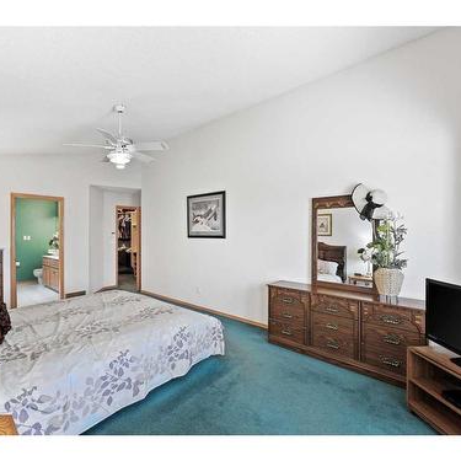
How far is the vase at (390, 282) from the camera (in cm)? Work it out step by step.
Edges: (373, 278), (404, 278)
Actual span ≈ 27.8 cm
Span in pixels = 404 − 373 = 31 px
Focal length ≈ 280 px
Distance from the camera = focal length × actual span ÷ span in pixels = 280 × 27.8 ÷ 31 = 251.1 cm
